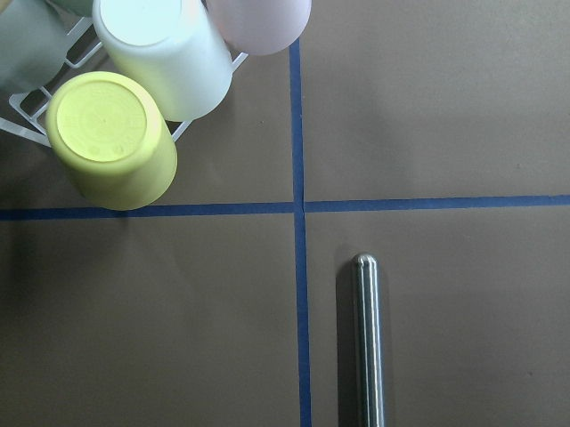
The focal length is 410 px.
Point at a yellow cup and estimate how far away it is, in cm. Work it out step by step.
Pixel: (109, 137)
Endpoints: (64, 165), (161, 114)
Size in pixels = √((161 − 64)² + (165 − 114)²) = 110 px
True size ≈ 5.7 cm
Depth = focal length × true size / size in pixels = 410 × 5.7 / 110 = 21.2 cm
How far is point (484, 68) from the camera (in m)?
0.387
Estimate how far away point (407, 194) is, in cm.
37.9
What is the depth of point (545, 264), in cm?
38.1
